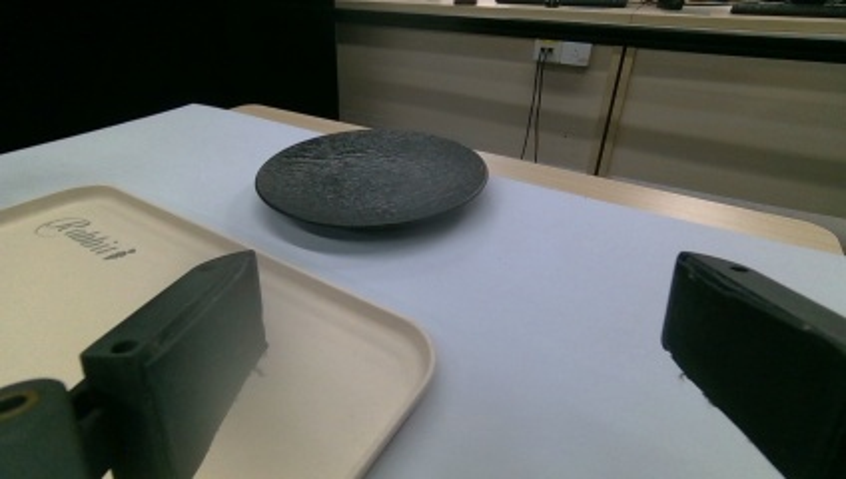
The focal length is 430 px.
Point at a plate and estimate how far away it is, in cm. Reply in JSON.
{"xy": [370, 178], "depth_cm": 41.8}
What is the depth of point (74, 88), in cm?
85.9
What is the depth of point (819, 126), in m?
1.154
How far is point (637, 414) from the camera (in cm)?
20.8
